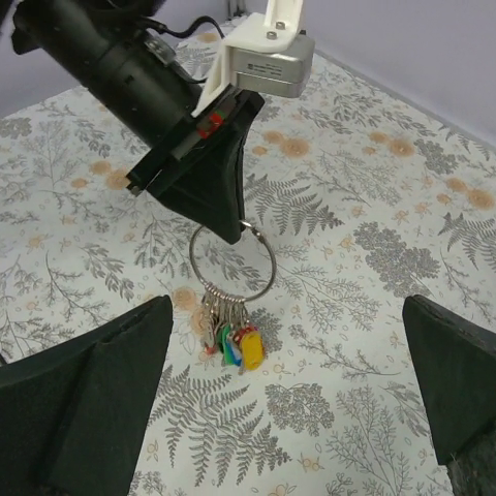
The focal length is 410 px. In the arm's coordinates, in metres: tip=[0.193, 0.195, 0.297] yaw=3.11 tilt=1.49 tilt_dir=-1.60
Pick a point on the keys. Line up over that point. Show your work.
Keys: at (230, 337)
Spot straight below the gripper: (279, 446)
Gap right in the image: about -0.051 m
Gap up in the image: about 0.094 m
Image right, in the arm's axes = (cos(yaw), sin(yaw)) = (cos(3.11), sin(3.11)) = (-1.000, 0.032)
Image up, in the arm's axes = (-sin(yaw), cos(yaw)) = (-0.032, -1.000)
Move = gap right * image right + gap up * image up = -0.051 * (-1.000, 0.032) + 0.094 * (-0.032, -1.000) = (0.048, -0.096) m
Target = tip + move = (0.193, 0.195) + (0.048, -0.096) = (0.241, 0.099) m
Length of the move = sqrt(0.048^2 + (-0.096)^2) = 0.107 m
Lined up before the move (within 0.02 m)? 0.107 >= 0.02, so no
